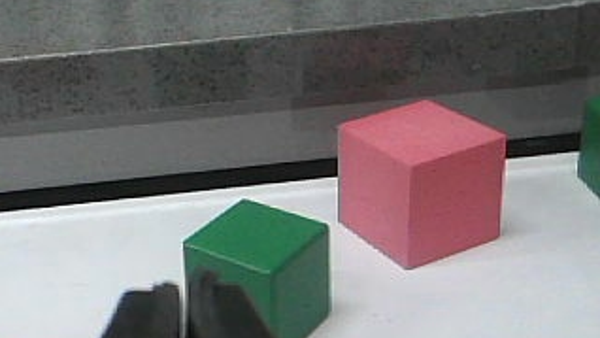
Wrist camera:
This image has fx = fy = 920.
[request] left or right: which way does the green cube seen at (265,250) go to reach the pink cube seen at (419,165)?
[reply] Right.
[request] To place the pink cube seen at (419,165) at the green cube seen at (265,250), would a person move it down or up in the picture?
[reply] Down.
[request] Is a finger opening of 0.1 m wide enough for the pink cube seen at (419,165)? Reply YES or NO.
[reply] YES.
